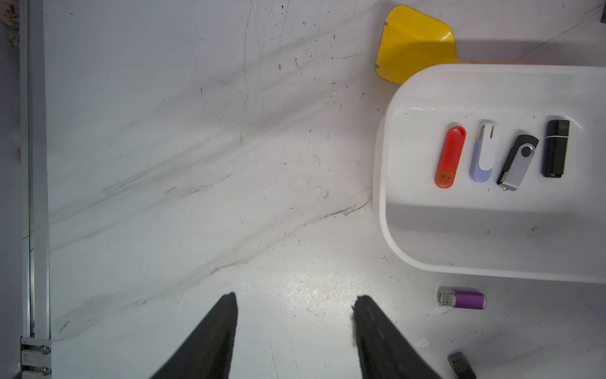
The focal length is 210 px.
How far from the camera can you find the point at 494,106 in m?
0.230

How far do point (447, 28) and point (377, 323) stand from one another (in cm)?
27.8

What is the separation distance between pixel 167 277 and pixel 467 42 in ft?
1.438

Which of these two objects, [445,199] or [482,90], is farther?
[445,199]

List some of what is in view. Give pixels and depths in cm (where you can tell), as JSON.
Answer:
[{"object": "shallow white plastic storage box", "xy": [384, 209]}, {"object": "long red plastic flash drive", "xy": [450, 158], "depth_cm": 23.4}]

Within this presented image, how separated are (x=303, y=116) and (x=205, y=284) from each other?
0.751ft

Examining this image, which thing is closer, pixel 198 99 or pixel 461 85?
pixel 461 85

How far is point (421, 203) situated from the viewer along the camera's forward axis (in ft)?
0.800

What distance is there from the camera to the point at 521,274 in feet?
0.588

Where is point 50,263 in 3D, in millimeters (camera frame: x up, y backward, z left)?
(-95, -280, 327)

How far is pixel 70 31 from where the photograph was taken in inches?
10.35

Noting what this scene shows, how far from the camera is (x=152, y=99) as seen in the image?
261 mm

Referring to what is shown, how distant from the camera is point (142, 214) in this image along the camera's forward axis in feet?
0.880

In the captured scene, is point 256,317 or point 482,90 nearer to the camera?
point 482,90

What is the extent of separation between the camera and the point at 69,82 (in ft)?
0.874

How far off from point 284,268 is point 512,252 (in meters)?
0.261

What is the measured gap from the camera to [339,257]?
255 millimetres

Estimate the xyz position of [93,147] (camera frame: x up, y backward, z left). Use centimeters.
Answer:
(4.6, -26.8, 26.0)
